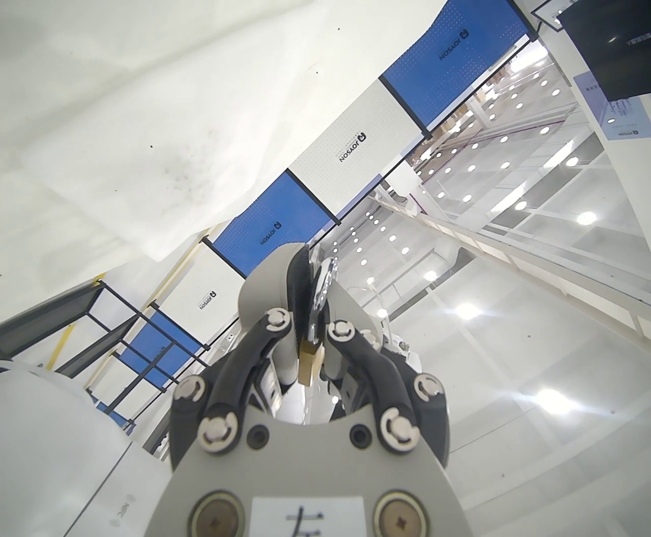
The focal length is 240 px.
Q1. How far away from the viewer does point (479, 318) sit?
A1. Its depth is about 781.0 cm.

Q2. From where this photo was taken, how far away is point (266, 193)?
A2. Estimated at 313.3 cm.

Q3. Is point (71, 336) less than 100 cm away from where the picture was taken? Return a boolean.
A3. False

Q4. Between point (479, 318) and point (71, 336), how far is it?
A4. I'd say 962.0 cm.

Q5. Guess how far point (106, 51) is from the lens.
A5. 8.2 cm or so.

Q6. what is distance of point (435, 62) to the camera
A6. Roughly 238.9 cm from the viewpoint.

